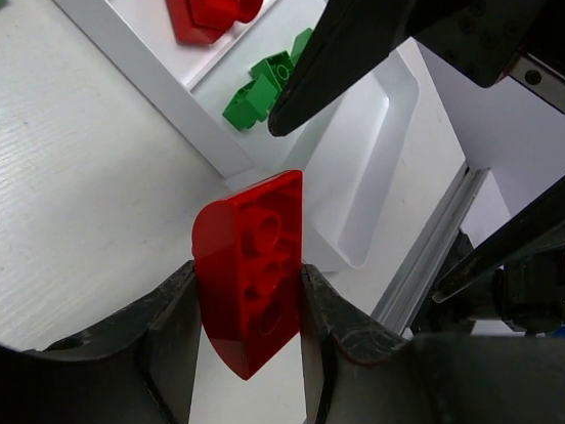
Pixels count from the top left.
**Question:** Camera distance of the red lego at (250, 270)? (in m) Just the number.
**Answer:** 0.117

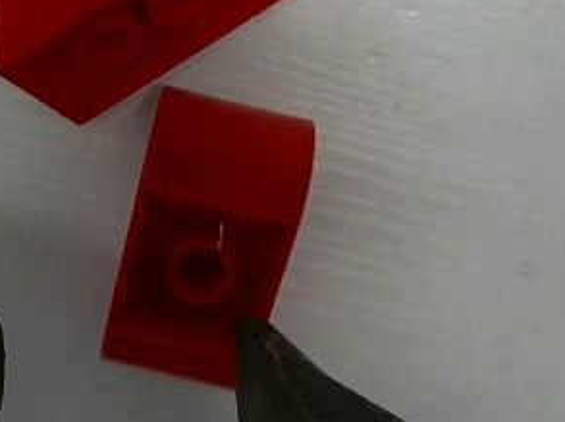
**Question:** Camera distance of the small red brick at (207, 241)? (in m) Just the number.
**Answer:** 0.147

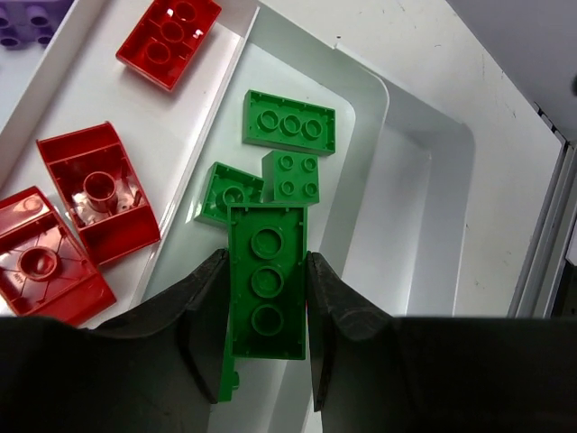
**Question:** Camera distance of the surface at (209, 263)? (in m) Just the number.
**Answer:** 0.125

